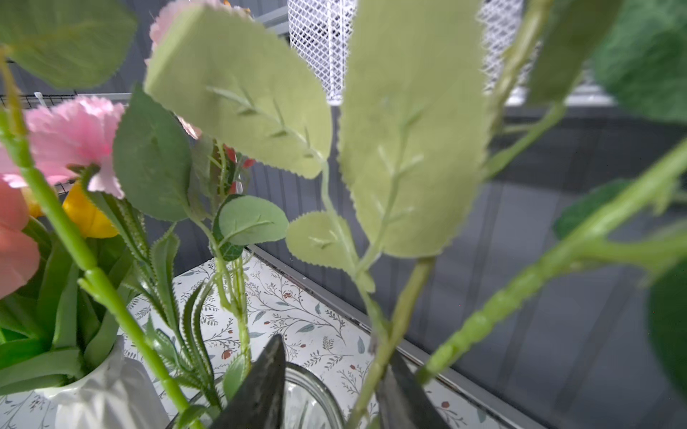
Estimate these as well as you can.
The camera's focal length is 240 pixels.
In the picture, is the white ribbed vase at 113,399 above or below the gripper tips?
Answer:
Below.
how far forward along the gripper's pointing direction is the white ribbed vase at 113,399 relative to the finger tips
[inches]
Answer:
Approximately 1.8 in.
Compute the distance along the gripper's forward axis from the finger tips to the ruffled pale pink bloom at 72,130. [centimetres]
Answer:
Approximately 3.1 cm.
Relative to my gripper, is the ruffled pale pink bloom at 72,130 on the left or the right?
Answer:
Left.
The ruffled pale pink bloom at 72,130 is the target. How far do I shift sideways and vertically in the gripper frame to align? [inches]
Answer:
Left by 3.9 in and up by 2.9 in.
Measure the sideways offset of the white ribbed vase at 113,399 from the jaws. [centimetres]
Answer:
Left by 18.0 cm.
